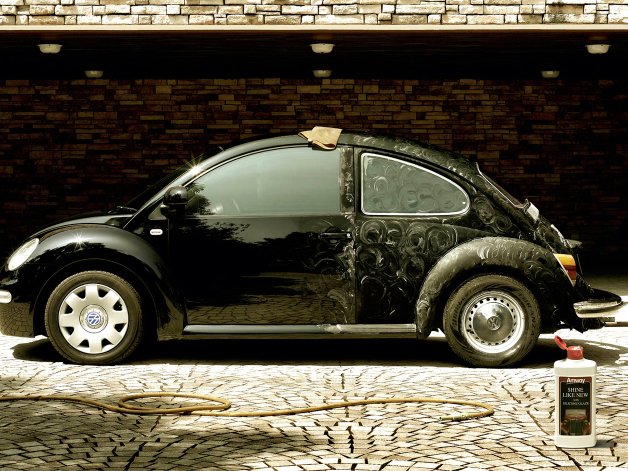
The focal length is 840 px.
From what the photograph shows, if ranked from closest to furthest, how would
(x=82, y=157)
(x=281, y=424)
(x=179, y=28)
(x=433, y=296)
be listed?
(x=281, y=424) < (x=433, y=296) < (x=179, y=28) < (x=82, y=157)

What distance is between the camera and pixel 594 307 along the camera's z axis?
6.38 meters

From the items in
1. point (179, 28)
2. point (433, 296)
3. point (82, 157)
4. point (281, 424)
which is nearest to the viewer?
point (281, 424)

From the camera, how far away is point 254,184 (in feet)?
21.7

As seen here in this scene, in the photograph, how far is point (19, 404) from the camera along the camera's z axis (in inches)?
206

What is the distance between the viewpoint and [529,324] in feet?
20.8

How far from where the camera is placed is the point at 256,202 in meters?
6.59

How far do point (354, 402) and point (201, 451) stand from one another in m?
1.28

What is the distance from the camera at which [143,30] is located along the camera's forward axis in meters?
10.4

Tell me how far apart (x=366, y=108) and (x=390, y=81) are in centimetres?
62

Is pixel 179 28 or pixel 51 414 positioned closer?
pixel 51 414

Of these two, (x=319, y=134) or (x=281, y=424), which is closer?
(x=281, y=424)

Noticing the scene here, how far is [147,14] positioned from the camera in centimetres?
1109

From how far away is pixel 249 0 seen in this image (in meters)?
11.0

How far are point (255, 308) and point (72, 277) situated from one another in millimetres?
1427

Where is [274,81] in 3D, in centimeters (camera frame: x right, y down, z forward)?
(-70, -270, 1461)

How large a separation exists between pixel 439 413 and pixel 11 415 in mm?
2566

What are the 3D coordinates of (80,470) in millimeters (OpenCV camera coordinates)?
(-1103, 1110, 3930)

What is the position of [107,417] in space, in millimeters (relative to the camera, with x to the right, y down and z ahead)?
(-1221, 1076, 4920)

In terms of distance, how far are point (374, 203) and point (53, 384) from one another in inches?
108

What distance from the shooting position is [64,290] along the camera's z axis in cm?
641

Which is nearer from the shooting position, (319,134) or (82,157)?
(319,134)

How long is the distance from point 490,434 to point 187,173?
3267 millimetres
